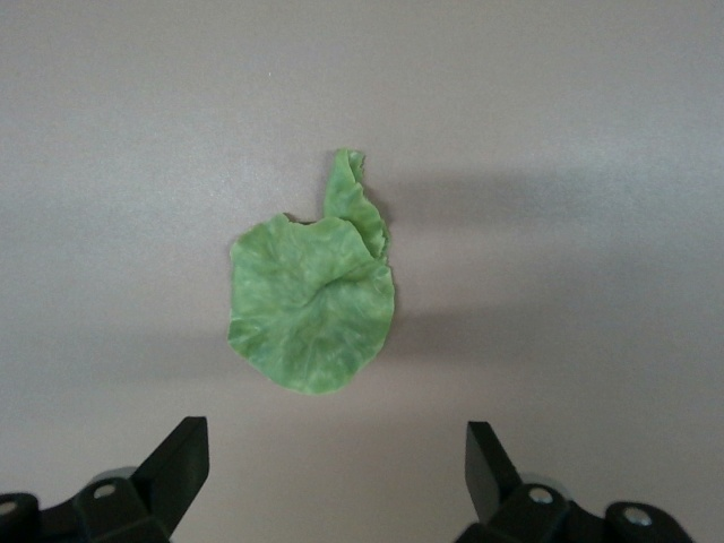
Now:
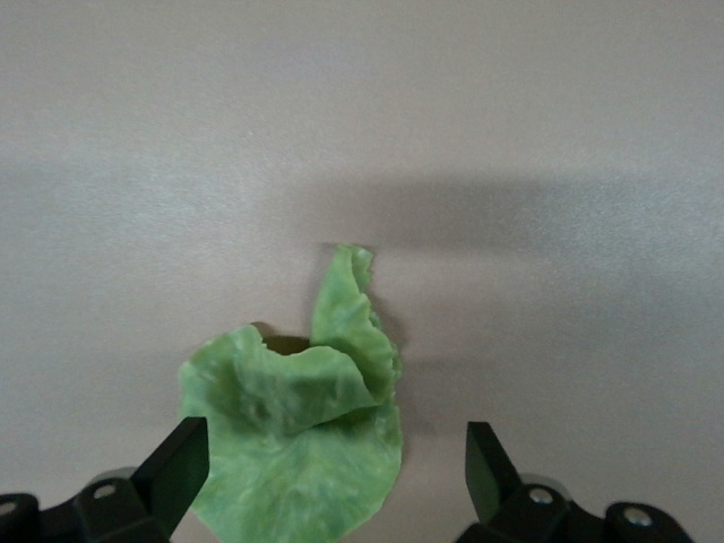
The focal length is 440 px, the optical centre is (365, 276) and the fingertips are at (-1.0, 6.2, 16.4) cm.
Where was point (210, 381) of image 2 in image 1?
[253, 255]
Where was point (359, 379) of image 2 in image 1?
[359, 239]
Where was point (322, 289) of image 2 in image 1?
[329, 182]
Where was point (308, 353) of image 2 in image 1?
[322, 222]
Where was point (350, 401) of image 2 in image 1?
[353, 258]
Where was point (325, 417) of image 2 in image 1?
[336, 273]
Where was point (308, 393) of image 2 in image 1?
[323, 254]
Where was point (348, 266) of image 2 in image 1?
[346, 161]
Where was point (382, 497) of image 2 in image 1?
[383, 337]
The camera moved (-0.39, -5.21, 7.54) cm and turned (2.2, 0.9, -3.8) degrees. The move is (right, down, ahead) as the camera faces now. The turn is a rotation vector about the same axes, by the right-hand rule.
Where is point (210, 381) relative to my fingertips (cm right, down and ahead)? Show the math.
In image 1: (253, 255)
Lens distortion: small
With the camera's turn undone = (253, 255) rotated by (-2.2, -0.9, 3.8) degrees = (247, 264)
Shift in y = 264 - 381 = -117 px
Pixels from centre = 264 - 276 = -12 px
Depth = (focal length * move down - pixels from centre * move ahead) / shift = (440 * (-5.21) - (-12) * 7.54) / (-117) = (-2292.4 - (-90.48)) / (-117) = -2201.92 / (-117) = 18.8 cm
Right of the camera = (x - centre x) * depth / focal length = (210 - 365) * 18.8 / 440 = -6.6 cm
Down from the camera = (y - centre y) * depth / focal length = (381 - 276) * 18.8 / 440 = 4.5 cm
From the fingertips = (right, down, depth) - fingertips = (-6.6, 4.5, 18.8) - (-1.0, 6.2, 16.4) = (-5.6, -1.7, 2.4) cm
Between the fingers? no
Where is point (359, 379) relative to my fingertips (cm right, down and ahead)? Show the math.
In image 1: (359, 239)
Lens distortion: small
With the camera's turn undone = (359, 239) rotated by (-2.2, -0.9, 3.8) degrees = (354, 255)
Shift in y = 255 - 379 = -124 px
Pixels from centre = 255 - 276 = -21 px
Depth = (focal length * move down - pixels from centre * move ahead) / shift = (440 * (-5.21) - (-21) * 7.54) / (-124) = (-2292.4 - (-158.34)) / (-124) = -2134.06 / (-124) = 17.2 cm
Right of the camera = (x - centre x) * depth / focal length = (359 - 365) * 17.2 / 440 = -0.2 cm
Down from the camera = (y - centre y) * depth / focal length = (379 - 276) * 17.2 / 440 = 4.0 cm
From the fingertips = (right, down, depth) - fingertips = (-0.2, 4.0, 17.2) - (-1.0, 6.2, 16.4) = (0.8, -2.2, 0.8) cm
Between the fingers? no
